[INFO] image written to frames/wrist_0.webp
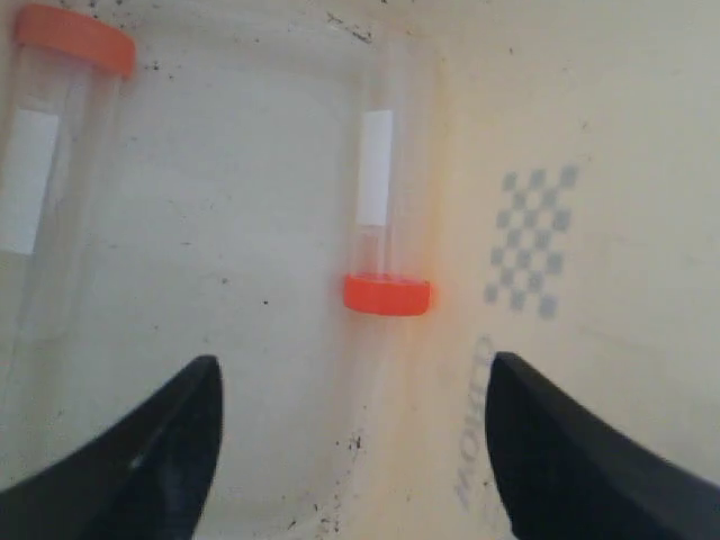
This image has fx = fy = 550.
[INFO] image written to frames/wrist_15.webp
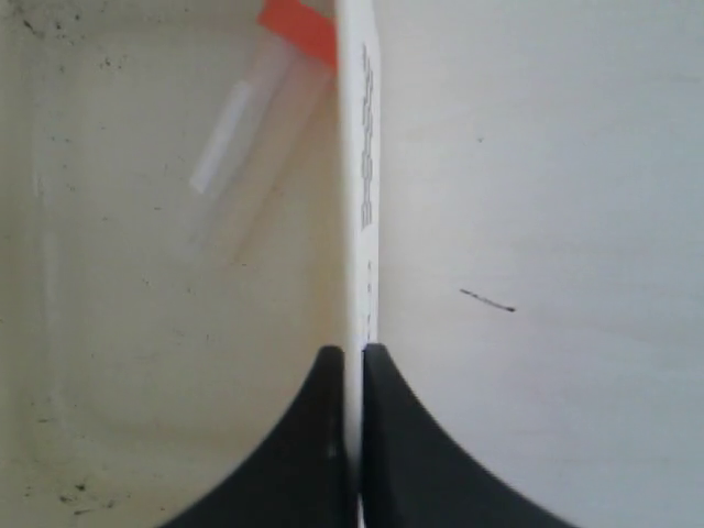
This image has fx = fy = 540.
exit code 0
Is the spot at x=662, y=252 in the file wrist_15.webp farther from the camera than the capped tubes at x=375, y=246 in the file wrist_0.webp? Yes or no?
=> No.
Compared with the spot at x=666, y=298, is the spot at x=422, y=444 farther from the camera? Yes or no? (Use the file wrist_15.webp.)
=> No.
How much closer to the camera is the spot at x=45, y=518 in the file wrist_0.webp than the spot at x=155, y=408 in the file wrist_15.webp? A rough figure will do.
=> 16 centimeters.
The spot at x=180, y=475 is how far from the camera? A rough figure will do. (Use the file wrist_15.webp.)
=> Approximately 22 centimeters.
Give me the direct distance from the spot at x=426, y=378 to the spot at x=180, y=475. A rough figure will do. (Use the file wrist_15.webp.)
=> Approximately 11 centimeters.
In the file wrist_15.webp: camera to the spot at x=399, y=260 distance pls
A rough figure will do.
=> Approximately 21 centimeters.
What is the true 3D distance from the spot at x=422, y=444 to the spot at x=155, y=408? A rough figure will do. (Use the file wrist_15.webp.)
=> Approximately 17 centimeters.
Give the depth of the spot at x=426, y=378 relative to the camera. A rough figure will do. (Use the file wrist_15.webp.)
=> Approximately 22 centimeters.
